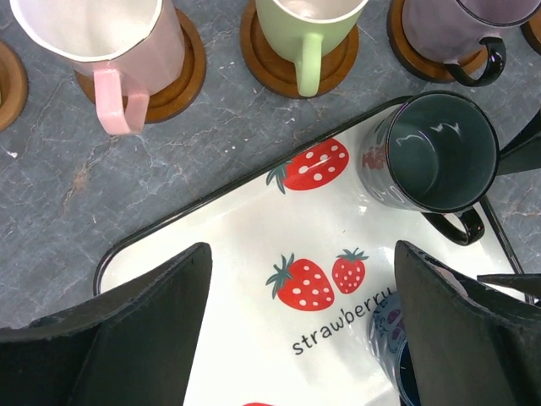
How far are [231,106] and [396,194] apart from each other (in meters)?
0.17

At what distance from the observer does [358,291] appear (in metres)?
0.34

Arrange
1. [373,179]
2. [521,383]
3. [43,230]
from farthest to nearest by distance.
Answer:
1. [43,230]
2. [373,179]
3. [521,383]

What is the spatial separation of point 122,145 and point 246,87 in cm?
12.1

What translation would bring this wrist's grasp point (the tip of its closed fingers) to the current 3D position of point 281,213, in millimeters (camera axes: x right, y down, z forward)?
(-2, -10, 189)

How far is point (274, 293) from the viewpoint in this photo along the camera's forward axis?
337mm

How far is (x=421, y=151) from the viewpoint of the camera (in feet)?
1.10

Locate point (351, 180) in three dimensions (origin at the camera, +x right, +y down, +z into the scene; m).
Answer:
(0.077, -0.021, 0.340)

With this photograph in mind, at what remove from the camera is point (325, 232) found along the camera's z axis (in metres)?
0.34

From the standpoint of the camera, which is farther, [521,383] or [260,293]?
[260,293]

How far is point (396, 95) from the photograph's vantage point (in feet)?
1.14

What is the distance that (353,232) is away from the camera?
34.1 centimetres

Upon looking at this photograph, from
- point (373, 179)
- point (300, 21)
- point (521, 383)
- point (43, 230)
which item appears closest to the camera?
point (521, 383)

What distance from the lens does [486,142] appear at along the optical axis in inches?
10.42

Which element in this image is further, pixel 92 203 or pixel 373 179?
pixel 92 203

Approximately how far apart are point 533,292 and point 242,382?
0.824ft

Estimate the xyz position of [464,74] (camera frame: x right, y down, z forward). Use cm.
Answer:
(17.1, -11.3, 30.5)

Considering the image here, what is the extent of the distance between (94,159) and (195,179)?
88 millimetres

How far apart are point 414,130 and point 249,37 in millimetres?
173

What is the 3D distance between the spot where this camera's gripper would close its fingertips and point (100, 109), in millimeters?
158

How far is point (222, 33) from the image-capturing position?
1.114 feet

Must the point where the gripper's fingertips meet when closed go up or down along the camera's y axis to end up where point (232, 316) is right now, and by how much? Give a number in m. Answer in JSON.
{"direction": "down", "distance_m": 0.084}

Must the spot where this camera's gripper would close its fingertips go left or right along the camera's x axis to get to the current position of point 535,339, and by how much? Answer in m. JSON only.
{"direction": "right", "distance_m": 0.030}

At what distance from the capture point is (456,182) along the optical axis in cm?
29.7

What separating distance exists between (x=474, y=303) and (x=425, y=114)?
25.5 centimetres

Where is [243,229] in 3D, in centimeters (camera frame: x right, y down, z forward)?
(-2.3, 2.4, 33.6)

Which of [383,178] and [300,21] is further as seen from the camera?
[383,178]
